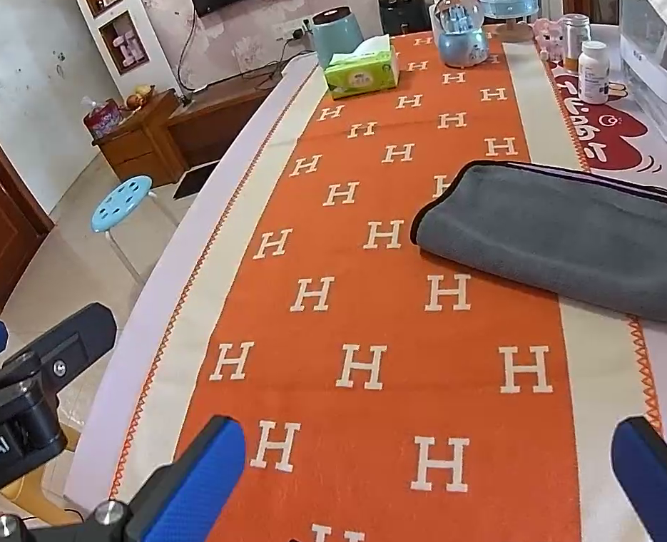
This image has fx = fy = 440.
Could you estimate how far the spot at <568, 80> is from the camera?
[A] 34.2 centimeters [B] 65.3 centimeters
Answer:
B
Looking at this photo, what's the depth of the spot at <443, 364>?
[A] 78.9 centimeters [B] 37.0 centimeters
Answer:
B
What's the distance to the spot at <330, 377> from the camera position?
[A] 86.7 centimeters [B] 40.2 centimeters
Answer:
B
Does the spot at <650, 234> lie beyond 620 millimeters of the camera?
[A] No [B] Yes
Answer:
A
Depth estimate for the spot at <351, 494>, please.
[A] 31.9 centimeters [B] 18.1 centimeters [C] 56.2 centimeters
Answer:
A
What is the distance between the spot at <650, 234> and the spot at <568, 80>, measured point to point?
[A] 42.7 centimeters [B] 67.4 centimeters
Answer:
A
